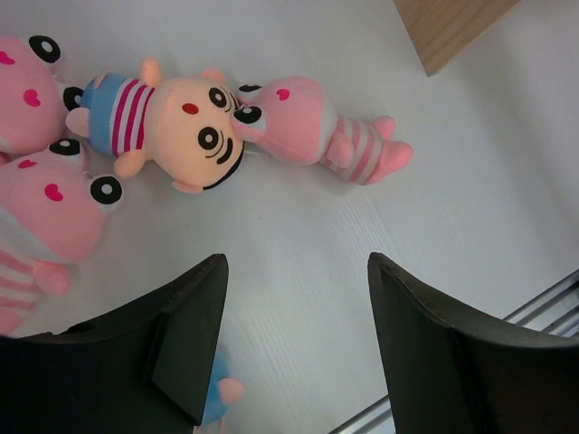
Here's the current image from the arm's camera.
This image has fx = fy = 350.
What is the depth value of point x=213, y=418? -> 346 mm
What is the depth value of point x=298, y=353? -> 427 mm
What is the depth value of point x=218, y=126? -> 352 mm
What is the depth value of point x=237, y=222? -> 429 mm
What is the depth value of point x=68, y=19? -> 413 mm
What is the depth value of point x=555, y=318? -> 506 mm
